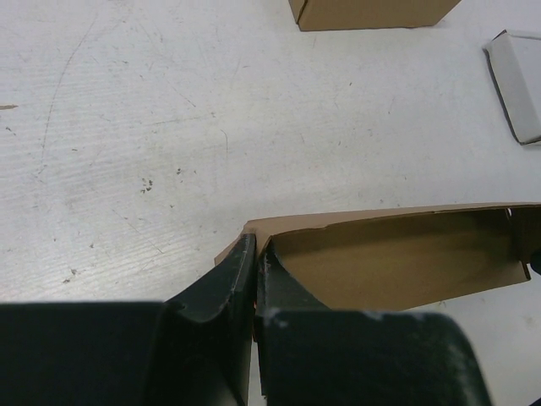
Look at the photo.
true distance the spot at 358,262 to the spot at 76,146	21.2 cm.
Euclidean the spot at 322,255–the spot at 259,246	6.4 cm.
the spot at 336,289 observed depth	18.2 cm.
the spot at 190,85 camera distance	27.8 cm.
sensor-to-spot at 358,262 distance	18.7 cm.
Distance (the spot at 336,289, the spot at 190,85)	20.3 cm.
